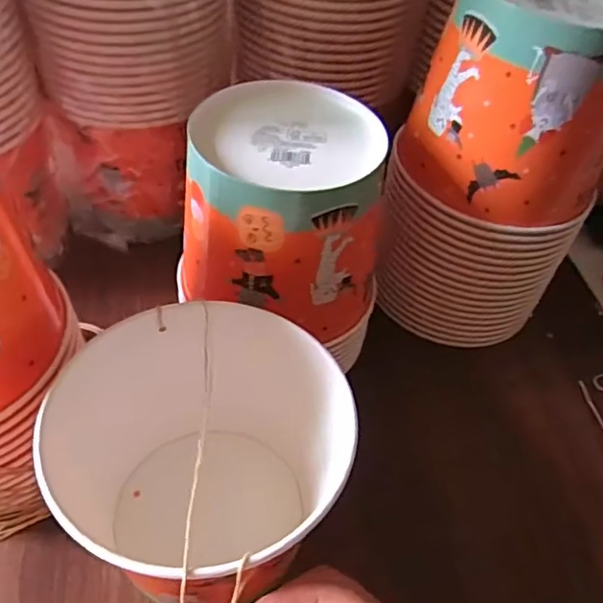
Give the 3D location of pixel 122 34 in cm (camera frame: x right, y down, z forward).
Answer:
(-12.6, -18.4, 41.9)

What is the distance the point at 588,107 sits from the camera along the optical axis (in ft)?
1.25

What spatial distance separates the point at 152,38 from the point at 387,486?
38.3 centimetres

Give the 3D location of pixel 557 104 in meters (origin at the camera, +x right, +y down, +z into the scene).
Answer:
(0.161, -0.121, 0.374)

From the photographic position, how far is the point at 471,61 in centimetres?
38.9

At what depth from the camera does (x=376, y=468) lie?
1.515ft

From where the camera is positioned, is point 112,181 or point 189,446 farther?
point 112,181

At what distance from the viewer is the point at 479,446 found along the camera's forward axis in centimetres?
46.5

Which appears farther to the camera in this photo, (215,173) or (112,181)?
(112,181)

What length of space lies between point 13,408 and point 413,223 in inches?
12.61

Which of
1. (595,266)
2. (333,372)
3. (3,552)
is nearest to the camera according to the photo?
(333,372)

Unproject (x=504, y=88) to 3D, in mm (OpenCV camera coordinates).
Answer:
(130, -134, 383)

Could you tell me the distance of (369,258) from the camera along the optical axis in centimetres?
42.7

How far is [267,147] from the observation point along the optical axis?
39.3 cm

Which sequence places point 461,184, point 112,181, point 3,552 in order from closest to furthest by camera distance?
point 3,552
point 461,184
point 112,181

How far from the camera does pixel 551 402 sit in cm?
49.5

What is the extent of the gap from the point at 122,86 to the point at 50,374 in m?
0.23

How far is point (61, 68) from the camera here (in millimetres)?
445

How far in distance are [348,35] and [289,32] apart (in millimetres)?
47

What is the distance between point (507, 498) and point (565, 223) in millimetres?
217

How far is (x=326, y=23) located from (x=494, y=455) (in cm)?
37.5

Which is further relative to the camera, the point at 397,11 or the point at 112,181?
the point at 112,181

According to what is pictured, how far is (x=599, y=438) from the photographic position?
469 millimetres
